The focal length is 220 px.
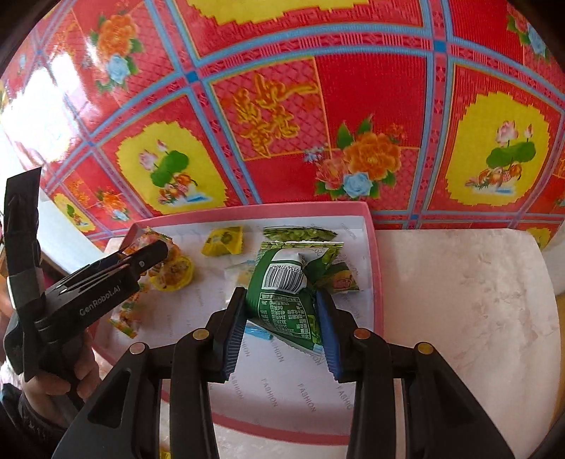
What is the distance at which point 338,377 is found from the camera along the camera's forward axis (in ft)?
0.208

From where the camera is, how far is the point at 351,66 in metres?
0.087

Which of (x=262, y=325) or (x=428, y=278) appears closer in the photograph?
(x=262, y=325)

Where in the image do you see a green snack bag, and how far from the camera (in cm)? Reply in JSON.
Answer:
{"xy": [283, 295], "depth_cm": 10.2}

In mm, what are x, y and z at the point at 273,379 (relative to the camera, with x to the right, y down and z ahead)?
(-7, 101, 129)

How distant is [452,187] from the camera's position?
0.133m

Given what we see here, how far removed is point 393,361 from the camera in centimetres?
6.3

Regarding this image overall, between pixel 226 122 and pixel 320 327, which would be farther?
pixel 226 122

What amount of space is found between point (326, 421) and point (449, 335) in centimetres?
10.7

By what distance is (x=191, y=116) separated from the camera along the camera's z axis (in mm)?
126

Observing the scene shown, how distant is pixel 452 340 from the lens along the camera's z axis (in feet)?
0.357

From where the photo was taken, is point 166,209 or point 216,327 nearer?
point 216,327

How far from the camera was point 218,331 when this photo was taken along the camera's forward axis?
80mm

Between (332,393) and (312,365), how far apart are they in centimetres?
2.5

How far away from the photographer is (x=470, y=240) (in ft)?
0.482

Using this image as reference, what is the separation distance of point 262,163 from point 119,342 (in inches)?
9.53

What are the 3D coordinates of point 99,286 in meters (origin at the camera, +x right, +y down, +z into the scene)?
(-0.109, 0.030, 0.092)

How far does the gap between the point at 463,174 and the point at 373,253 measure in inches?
3.93
